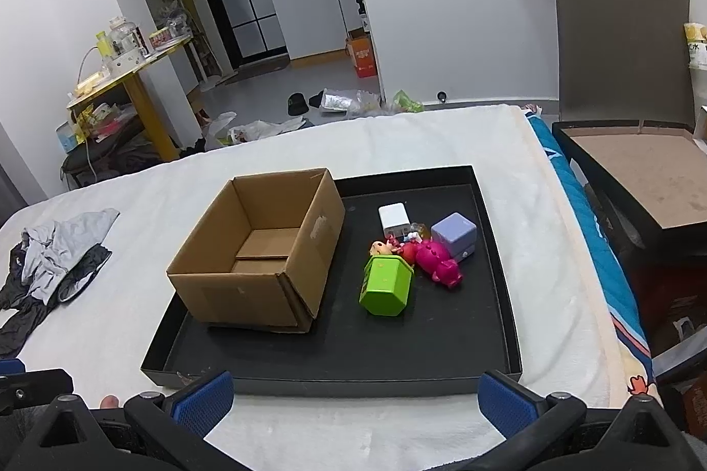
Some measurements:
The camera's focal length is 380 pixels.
### Tell me the move, in the camera's own directions (left/right, up/down, forward/back), that brings the white charger at pixel [394, 219] to where the lilac cube at pixel [454, 230] is. Roughly is fine.
right 3 inches; down 1 inch; back 3 inches

### Is the black tray at pixel [344, 357] found to the left or right of the lilac cube at pixel [454, 230] in this wrist-cam image?
left

### Is the green hexagonal tin at pixel [386, 284] too wide for the jaws at an opening of 4 inches? Reply YES or NO.
NO

### Based on the image, is the lilac cube at pixel [454, 230] more than 0.94 inches across? Reply YES or NO.
YES

